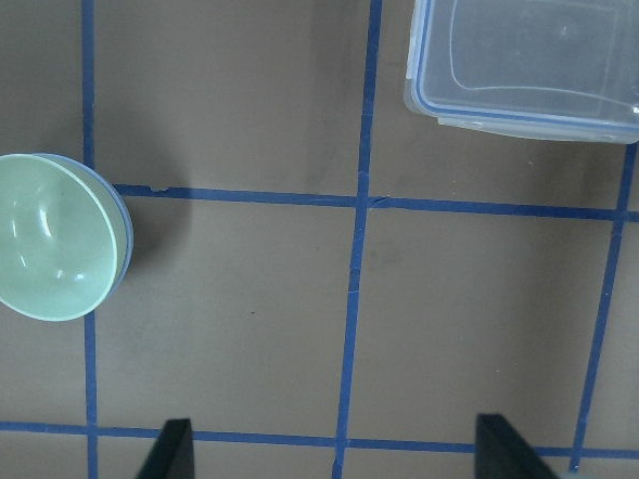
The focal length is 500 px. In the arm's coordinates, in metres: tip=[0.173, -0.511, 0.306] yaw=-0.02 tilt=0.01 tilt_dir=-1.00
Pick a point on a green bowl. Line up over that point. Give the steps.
Green bowl: pixel (47, 228)
Where the gripper would land: (306, 273)
Offset right in the picture ≈ -0.231 m
Offset up in the picture ≈ 0.046 m
Picture right, in the arm's axes = (cos(yaw), sin(yaw)) = (cos(-0.02), sin(-0.02)) = (1.000, -0.020)
Picture up, in the arm's axes = (-sin(yaw), cos(yaw)) = (0.020, 1.000)
Move = offset right × picture right + offset up × picture up = -0.231 × (1.000, -0.020) + 0.046 × (0.020, 1.000) = (-0.230, 0.051) m
New position = tip + move = (0.173, -0.511) + (-0.230, 0.051) = (-0.057, -0.460) m
Length of the move = √((-0.230)² + 0.051²) = 0.236 m
Lined up already (within 0.02 m)? 0.236 ≥ 0.02, so no
